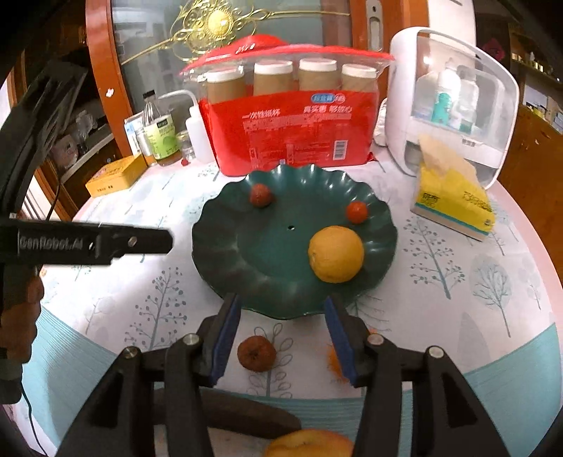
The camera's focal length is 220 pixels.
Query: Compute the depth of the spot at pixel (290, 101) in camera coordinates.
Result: Roughly 25.4 centimetres.
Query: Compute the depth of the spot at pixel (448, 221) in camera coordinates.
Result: Roughly 24.0 centimetres.
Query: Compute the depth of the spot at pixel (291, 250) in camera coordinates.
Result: Roughly 23.8 centimetres.
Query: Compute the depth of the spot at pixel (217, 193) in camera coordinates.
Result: Roughly 34.0 centimetres.
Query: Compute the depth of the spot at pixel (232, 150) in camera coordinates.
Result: Roughly 31.6 centimetres.
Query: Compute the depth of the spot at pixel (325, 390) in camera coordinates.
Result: Roughly 14.5 centimetres.
